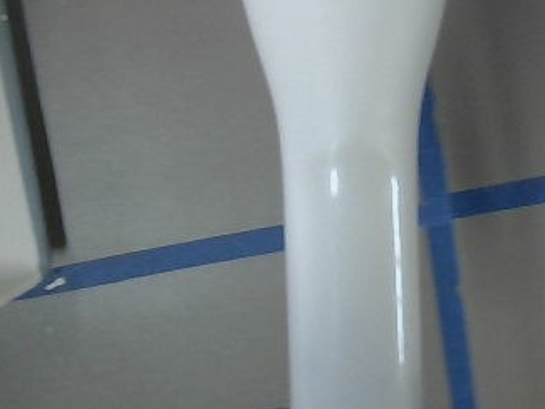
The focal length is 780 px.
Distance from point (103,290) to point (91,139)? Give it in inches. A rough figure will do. Approx. 2in
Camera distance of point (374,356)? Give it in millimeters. Approx. 132mm
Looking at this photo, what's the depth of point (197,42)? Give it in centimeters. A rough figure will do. Approx. 26cm
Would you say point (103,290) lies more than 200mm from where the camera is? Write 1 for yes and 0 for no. 1
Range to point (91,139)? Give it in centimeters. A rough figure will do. Approx. 28cm
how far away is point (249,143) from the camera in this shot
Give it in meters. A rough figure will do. Approx. 0.27m
